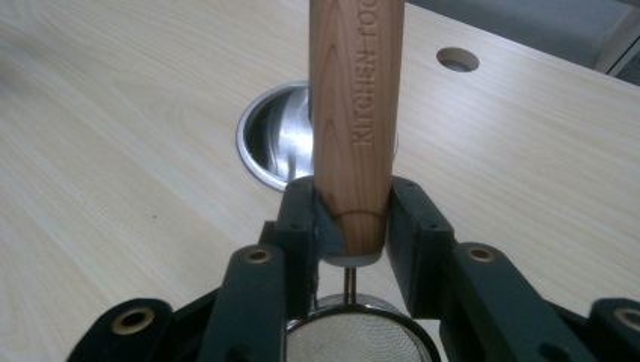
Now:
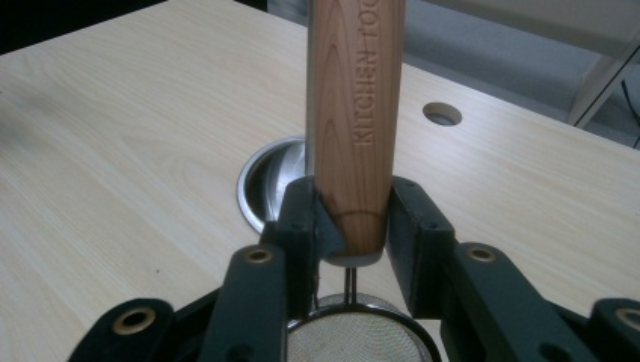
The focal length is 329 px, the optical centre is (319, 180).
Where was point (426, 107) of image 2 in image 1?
[440, 53]
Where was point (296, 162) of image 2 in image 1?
[299, 107]
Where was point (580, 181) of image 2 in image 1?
[606, 130]
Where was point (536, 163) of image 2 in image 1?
[559, 111]
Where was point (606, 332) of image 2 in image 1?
on the gripper
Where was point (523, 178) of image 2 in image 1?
[543, 127]
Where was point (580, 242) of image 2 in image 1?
[603, 192]
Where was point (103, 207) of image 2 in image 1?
[97, 153]
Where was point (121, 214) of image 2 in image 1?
[116, 160]
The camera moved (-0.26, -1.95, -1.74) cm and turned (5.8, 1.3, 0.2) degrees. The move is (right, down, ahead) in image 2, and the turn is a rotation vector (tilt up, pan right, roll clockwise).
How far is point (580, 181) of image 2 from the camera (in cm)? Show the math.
Match in image 1: (606, 130)
Lens distortion: small
With the camera's turn undone = (606, 130) rotated by (-5.8, -1.3, -0.2) degrees = (590, 163)
Disparity in y = 163 - 181 = -18 px
Pixels from centre = 163 - 180 = -17 px
Depth = (focal length * move down - pixels from centre * move ahead) / disparity = (329 * (-1.95) - (-17) * (-1.74)) / (-18) = (-641.55 - 29.58) / (-18) = -671.13 / (-18) = 37.3 cm
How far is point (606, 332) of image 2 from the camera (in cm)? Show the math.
Match in image 1: it moves with the camera, so can't triangulate
Depth by eye ≈ 5.7 cm
